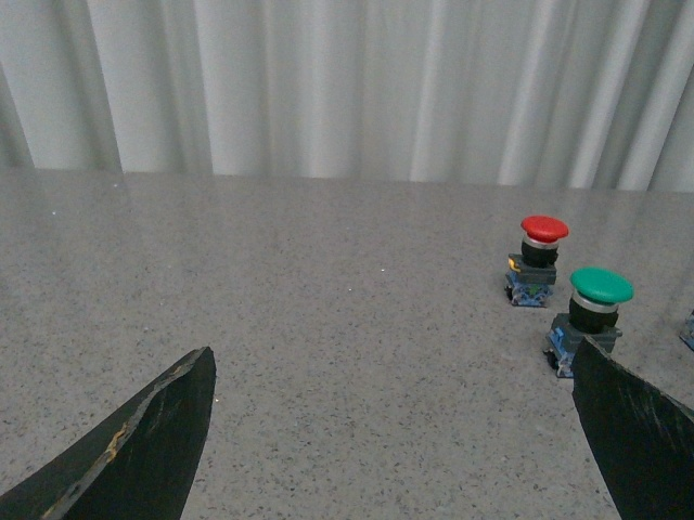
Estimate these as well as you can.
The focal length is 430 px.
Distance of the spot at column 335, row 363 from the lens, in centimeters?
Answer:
32.2 cm
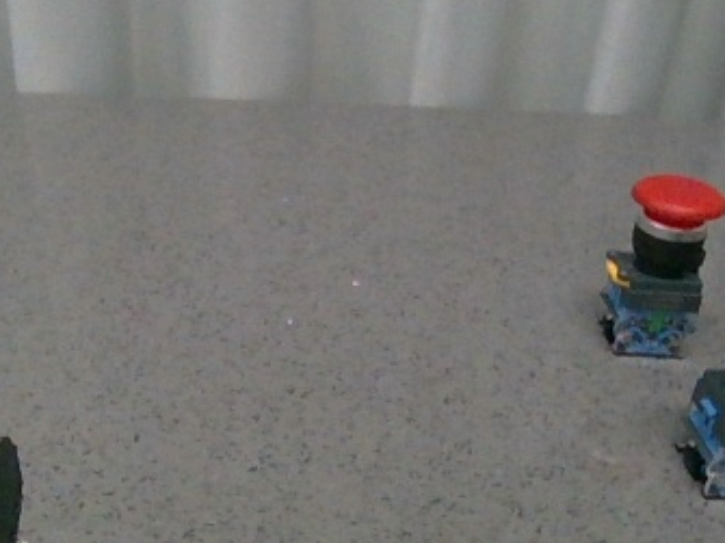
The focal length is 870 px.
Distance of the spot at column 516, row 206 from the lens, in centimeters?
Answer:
54.6 cm
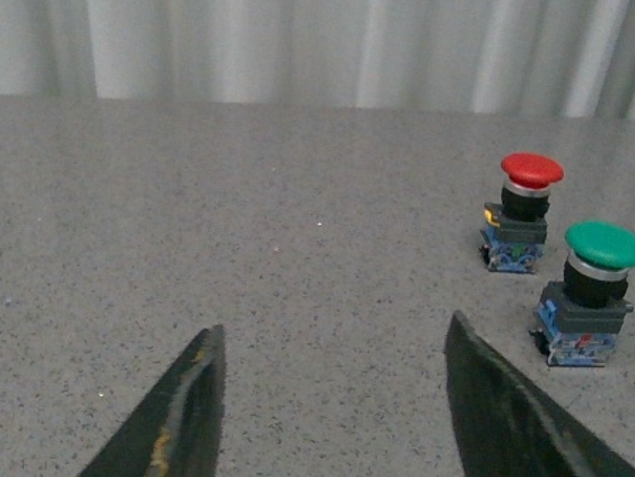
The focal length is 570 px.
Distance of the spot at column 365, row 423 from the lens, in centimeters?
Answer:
28.1 cm
